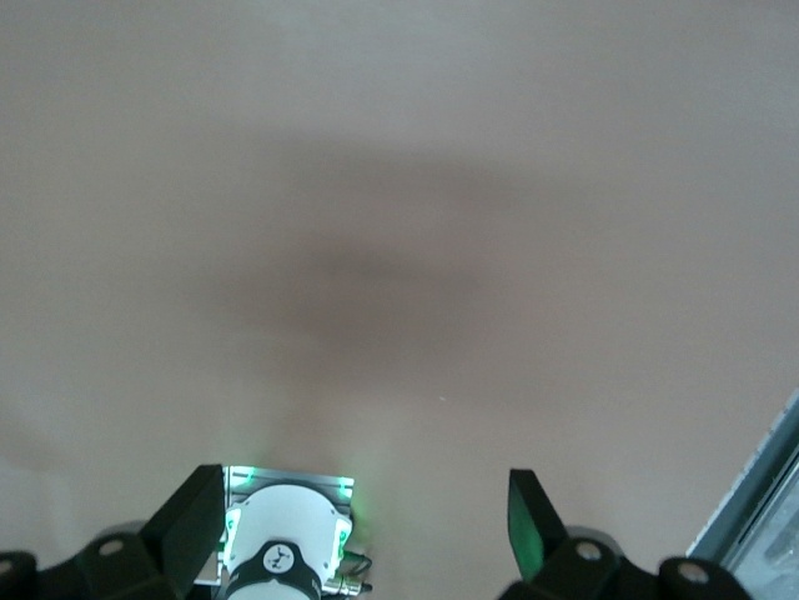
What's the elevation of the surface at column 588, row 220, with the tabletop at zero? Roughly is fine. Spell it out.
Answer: Zero millimetres.
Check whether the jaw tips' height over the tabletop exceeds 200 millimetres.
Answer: Yes.
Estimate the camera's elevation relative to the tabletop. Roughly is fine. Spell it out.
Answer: Five hundred seventeen millimetres.
